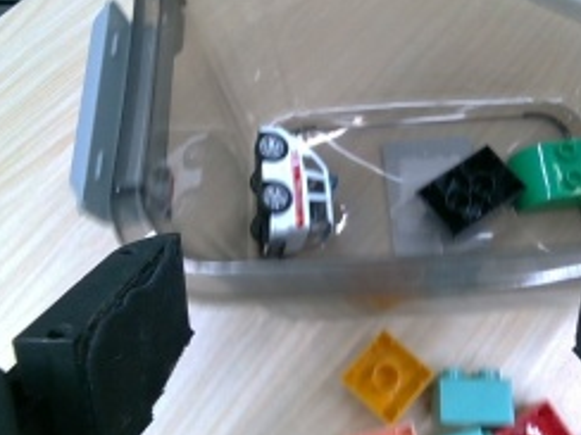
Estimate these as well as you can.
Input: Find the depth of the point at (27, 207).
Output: ~315 millimeters
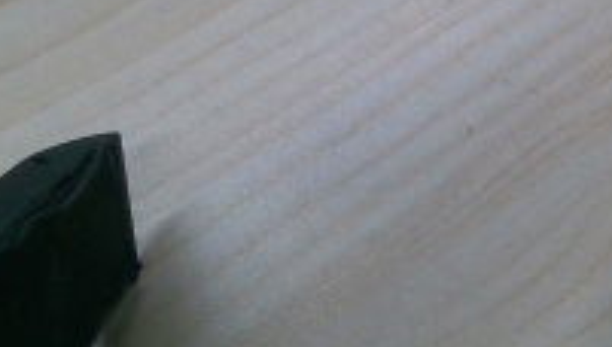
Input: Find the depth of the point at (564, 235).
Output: ~97 millimeters
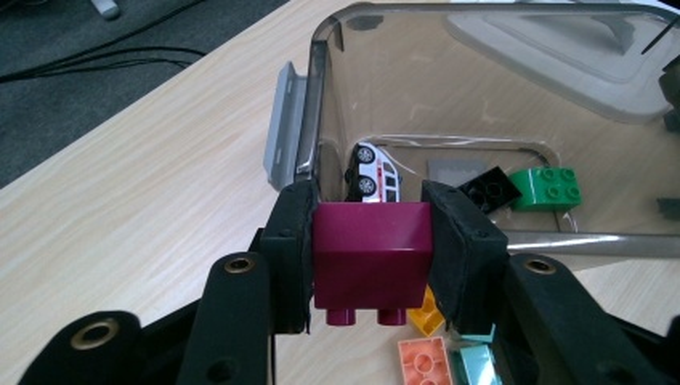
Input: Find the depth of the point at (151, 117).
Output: ~364 millimeters
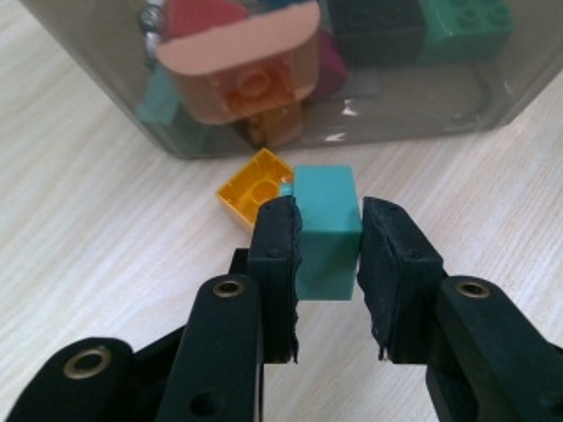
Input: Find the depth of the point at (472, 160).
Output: ~188 millimeters
